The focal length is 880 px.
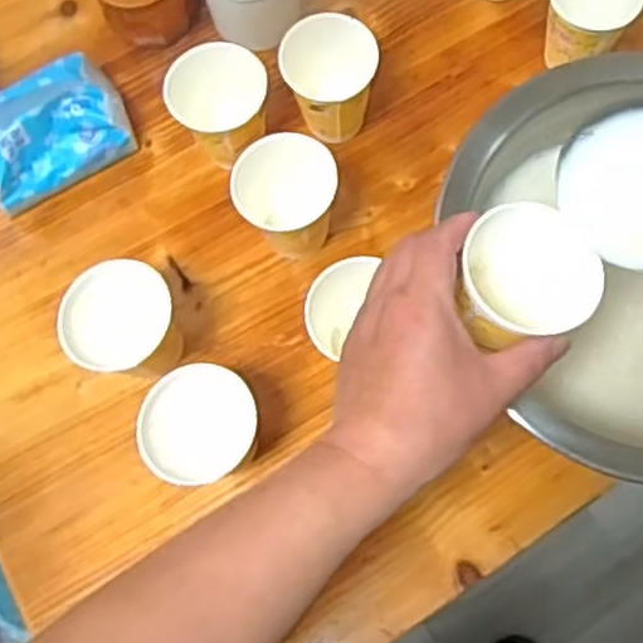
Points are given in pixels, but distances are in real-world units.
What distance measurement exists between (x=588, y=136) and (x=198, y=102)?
1.113 ft

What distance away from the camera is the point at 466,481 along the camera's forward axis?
2.267ft

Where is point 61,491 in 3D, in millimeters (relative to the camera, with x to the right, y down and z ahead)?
(-196, 124, 718)

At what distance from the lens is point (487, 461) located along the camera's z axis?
69.1 cm

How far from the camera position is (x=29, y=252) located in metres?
0.78

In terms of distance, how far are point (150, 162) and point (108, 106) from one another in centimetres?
6.5

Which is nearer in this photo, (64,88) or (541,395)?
(541,395)

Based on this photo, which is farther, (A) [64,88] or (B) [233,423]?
(A) [64,88]

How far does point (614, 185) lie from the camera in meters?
0.46

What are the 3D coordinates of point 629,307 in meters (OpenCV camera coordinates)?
(0.237, -0.012, 0.669)

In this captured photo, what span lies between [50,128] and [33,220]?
0.295 feet

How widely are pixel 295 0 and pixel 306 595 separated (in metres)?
0.55

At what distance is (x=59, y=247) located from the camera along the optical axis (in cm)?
77.8

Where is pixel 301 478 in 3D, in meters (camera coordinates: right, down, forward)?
(-0.008, 0.070, 0.424)

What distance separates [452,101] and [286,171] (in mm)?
211

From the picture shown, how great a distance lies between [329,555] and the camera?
0.41m

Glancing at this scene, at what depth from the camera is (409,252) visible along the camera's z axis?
0.47 m

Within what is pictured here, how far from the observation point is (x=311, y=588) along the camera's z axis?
0.41 meters

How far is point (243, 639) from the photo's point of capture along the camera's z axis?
0.39m

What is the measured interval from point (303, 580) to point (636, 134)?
0.28m
